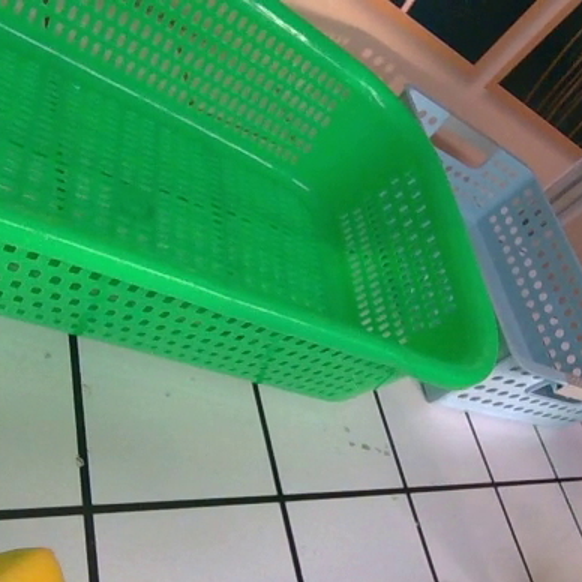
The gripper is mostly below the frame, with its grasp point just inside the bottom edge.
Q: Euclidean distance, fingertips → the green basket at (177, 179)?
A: ~33.7 centimeters.
